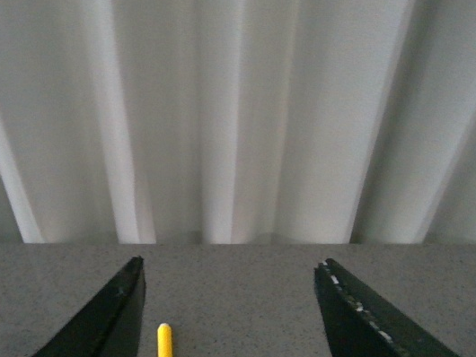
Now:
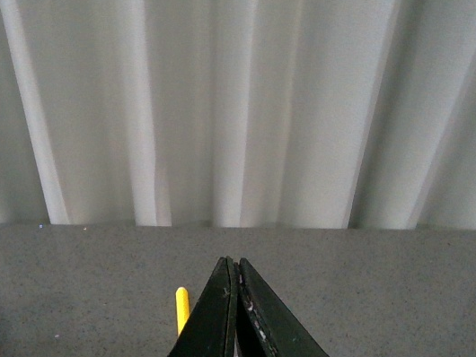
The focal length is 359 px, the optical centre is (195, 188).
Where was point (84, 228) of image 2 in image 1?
[60, 247]
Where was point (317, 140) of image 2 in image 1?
[316, 149]
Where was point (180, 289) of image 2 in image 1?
[163, 325]
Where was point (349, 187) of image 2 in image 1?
[352, 201]
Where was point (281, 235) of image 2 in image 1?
[276, 253]
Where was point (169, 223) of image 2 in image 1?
[153, 240]
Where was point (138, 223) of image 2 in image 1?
[120, 241]
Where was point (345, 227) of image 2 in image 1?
[346, 242]
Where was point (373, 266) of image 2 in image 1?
[378, 291]
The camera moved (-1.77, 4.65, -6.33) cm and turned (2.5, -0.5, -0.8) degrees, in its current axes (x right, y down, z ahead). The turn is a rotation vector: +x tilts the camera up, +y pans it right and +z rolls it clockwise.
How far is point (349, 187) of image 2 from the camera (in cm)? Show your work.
In image 1: (352, 201)
Lens distortion: small
Corrected for the turn = (352, 201) rotated by (-2.5, 0.5, 0.8) degrees = (356, 219)
Shift in y = 219 - 187 = 32 px
Pixels from centre = 219 - 188 = 31 px
Depth = (focal length × move down - pixels from centre × move ahead) / shift = (359 × 4.65 - 31 × (-6.33)) / 32 = (1669.35 - (-196.23)) / 32 = 1865.58 / 32 = 58.3 cm
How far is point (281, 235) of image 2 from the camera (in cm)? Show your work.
In image 1: (276, 253)
Lens distortion: small
Corrected for the turn = (276, 253) rotated by (-2.5, 0.5, 0.8) degrees = (279, 271)
Shift in y = 271 - 235 = 36 px
Pixels from centre = 271 - 188 = 83 px
Depth = (focal length × move down - pixels from centre × move ahead) / shift = (359 × 4.65 - 83 × (-6.33)) / 36 = (1669.35 - (-525.39)) / 36 = 2194.74 / 36 = 61.0 cm
